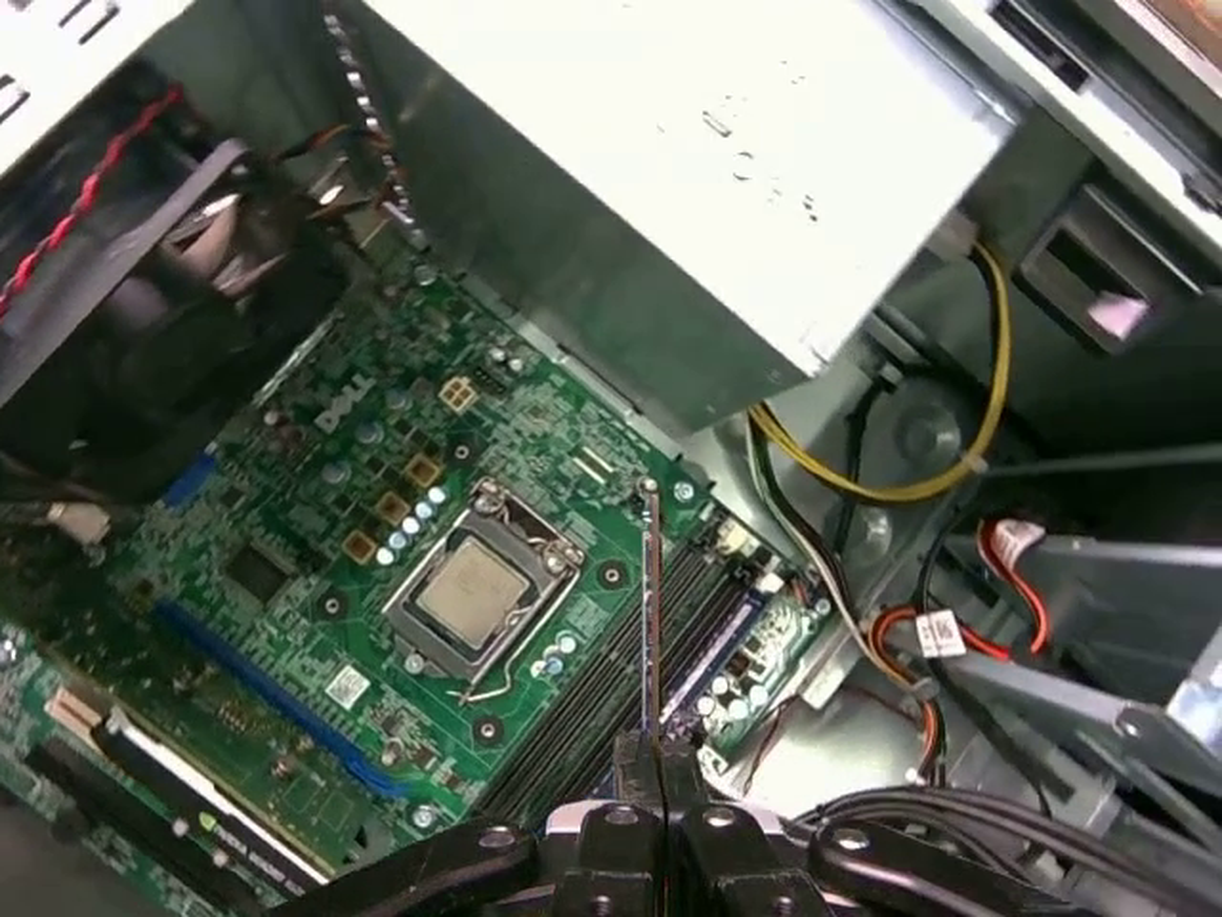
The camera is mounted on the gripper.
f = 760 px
Tell me how wide the processor socket near x=493, y=577 is. Reply in plain English.
Around 0.048 m, I'd say.
How long is the processor socket near x=493, y=577, as best you can tell? Reply in plain English.
Approximately 0.068 m.
